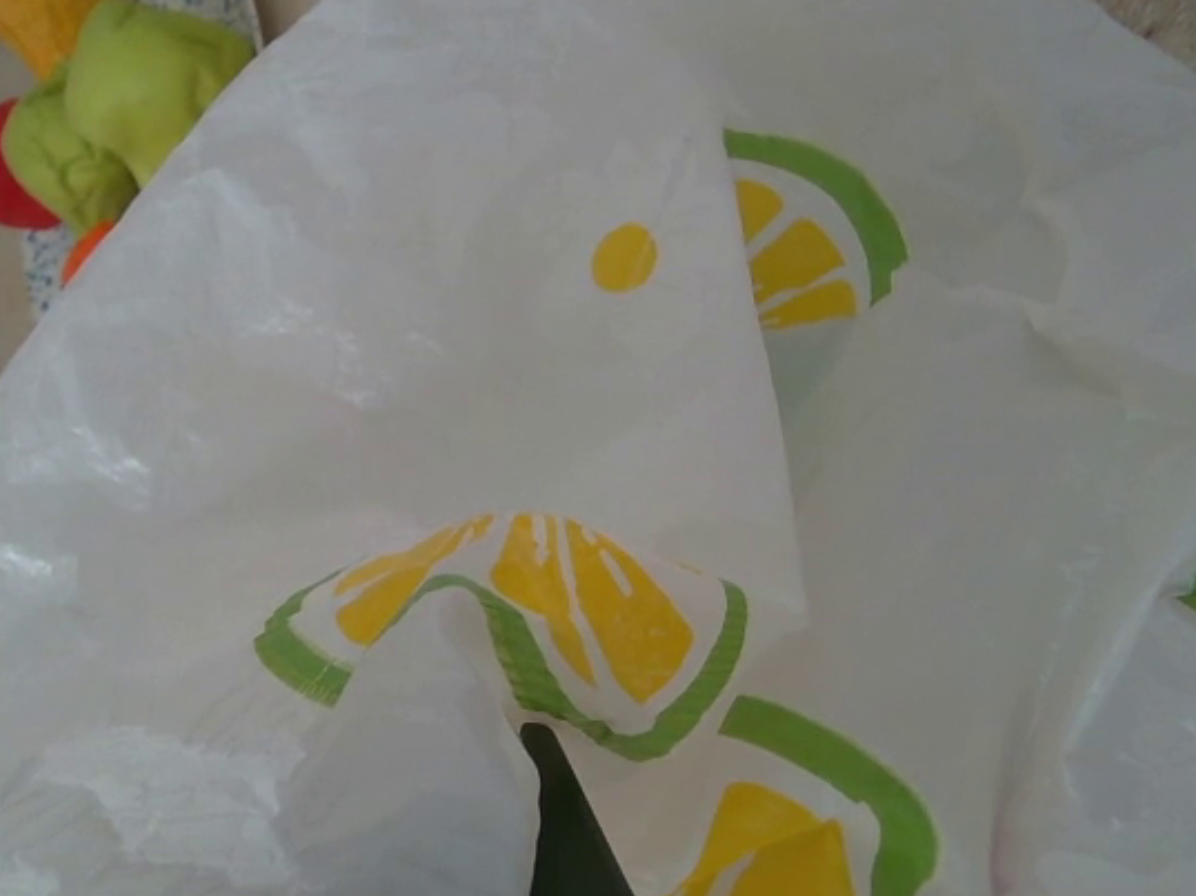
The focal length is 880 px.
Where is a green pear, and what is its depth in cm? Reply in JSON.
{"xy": [152, 67], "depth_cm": 32.3}
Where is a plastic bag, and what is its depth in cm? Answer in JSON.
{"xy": [492, 212], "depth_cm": 21.2}
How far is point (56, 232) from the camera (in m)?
0.50
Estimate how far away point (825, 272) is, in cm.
20.1
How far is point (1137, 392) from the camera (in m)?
0.17
